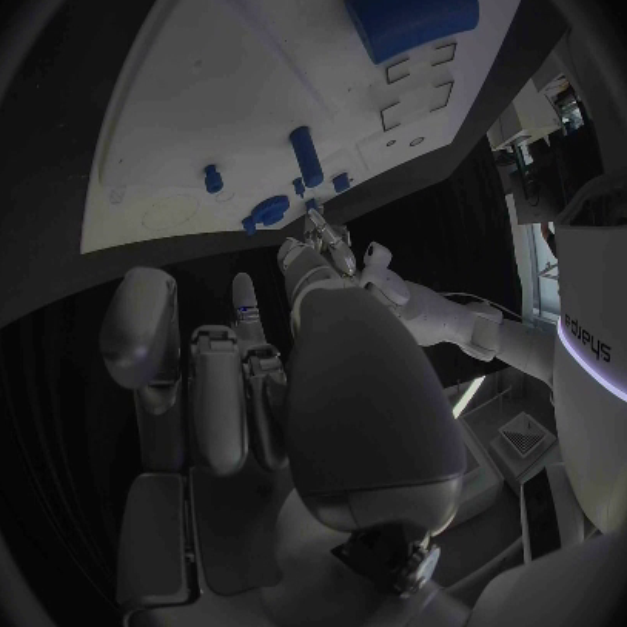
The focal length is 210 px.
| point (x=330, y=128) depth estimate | 0.151 m |
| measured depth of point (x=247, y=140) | 0.123 m |
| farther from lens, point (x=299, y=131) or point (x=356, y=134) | point (x=356, y=134) |
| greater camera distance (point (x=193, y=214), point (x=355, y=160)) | point (x=355, y=160) |
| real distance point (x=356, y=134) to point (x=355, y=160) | 0.061 m |
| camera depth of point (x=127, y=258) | 0.203 m |
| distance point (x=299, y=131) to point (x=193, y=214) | 0.152 m |
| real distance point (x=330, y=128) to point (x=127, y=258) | 0.277 m |
